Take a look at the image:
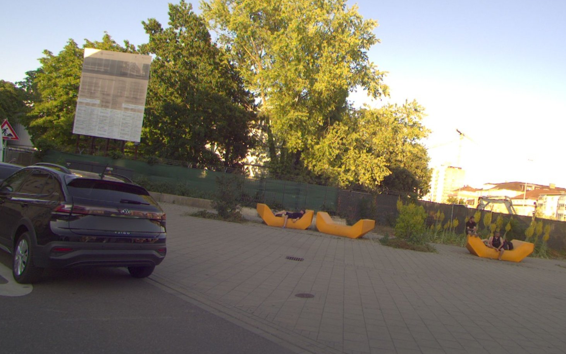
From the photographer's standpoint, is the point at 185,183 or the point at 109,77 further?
the point at 109,77

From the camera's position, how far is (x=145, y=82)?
28430mm

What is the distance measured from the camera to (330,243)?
14369 mm

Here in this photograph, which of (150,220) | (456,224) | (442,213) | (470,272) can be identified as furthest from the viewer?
(442,213)

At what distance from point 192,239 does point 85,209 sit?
6.02m

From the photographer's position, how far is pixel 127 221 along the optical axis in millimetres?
5274

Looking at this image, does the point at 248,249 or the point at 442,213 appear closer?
the point at 248,249

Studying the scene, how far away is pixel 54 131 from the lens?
155 feet

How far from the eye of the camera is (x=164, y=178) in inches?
1029

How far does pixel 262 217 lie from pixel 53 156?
17.2 metres

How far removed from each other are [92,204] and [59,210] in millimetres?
357

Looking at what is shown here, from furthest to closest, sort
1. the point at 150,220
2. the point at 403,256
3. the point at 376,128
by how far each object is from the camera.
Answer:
the point at 376,128, the point at 403,256, the point at 150,220

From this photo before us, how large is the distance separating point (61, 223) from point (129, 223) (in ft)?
2.55

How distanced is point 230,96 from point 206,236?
102 ft

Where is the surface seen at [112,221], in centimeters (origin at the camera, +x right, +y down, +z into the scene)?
(-219, 56, 515)

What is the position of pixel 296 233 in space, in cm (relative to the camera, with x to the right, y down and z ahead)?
(60, 233, 1631)

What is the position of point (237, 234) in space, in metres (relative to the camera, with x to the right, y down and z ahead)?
(-1.56, 1.94, 13.44)

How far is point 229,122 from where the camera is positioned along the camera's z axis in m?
37.0

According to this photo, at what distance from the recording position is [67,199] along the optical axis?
494cm

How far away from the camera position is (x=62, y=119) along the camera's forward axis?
48.1 meters

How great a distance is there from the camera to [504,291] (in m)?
9.13

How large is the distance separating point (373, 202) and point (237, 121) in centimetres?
1595

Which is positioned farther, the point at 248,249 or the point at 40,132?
the point at 40,132
